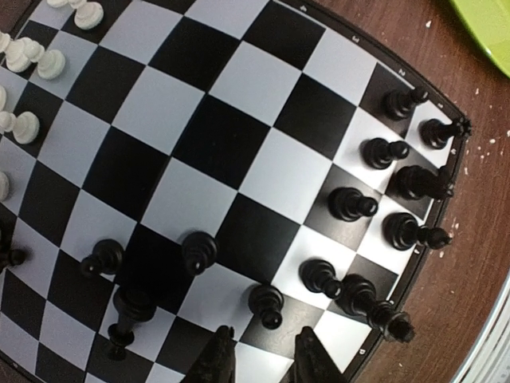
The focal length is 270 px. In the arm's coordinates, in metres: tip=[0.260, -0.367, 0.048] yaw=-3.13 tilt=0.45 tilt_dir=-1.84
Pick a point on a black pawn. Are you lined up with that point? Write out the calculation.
Black pawn: pixel (266, 301)
Going straight down, the gripper lands at: (258, 315)
Gap right in the image ≈ 0.002 m
Gap up in the image ≈ 0.011 m
Image right, in the arm's axes = (cos(yaw), sin(yaw)) = (cos(-3.13), sin(-3.13)) = (-1.000, -0.012)
Image up, in the arm's axes = (-sin(yaw), cos(yaw)) = (0.012, -1.000)
Move = gap right · image right + gap up · image up = 0.002 · (-1.000, -0.012) + 0.011 · (0.012, -1.000) = (-0.002, -0.011) m
Goal = tip + move = (0.260, -0.367) + (-0.002, -0.011) = (0.258, -0.378) m
Distance to move = √((-0.002)² + (-0.011)²) = 0.011 m
Lined up (within 0.02 m)? 0.011 < 0.02, so yes
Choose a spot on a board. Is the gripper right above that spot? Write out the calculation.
Board: pixel (217, 117)
Going straight down, the gripper lands at: (258, 315)
Gap right in the image ≈ -0.018 m
Gap up in the image ≈ 0.088 m
Image right, in the arm's axes = (cos(yaw), sin(yaw)) = (cos(-3.13), sin(-3.13)) = (-1.000, -0.012)
Image up, in the arm's axes = (-sin(yaw), cos(yaw)) = (0.012, -1.000)
Move = gap right · image right + gap up · image up = -0.018 · (-1.000, -0.012) + 0.088 · (0.012, -1.000) = (0.019, -0.088) m
Goal = tip + move = (0.260, -0.367) + (0.019, -0.088) = (0.279, -0.455) m
Distance to move = √(0.019² + (-0.088)²) = 0.090 m
Lined up (within 0.02 m)? 0.090 ≥ 0.02, so no
